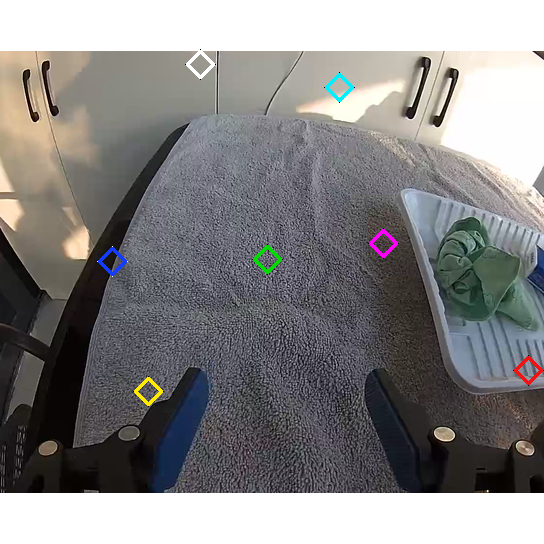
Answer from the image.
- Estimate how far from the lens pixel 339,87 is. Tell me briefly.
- Looks like 438 mm.
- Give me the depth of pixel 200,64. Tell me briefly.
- About 407 mm from the camera.
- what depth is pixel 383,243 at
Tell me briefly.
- I'd say 244 mm.
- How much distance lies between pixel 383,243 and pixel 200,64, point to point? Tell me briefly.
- It comes to 429 mm.
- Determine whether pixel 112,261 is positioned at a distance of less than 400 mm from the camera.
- Yes
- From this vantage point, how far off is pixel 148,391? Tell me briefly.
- Maybe 150 mm.
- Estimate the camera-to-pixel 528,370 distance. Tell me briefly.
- Pixel 528,370 sits about 165 mm away.
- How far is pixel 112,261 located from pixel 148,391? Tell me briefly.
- About 115 mm.
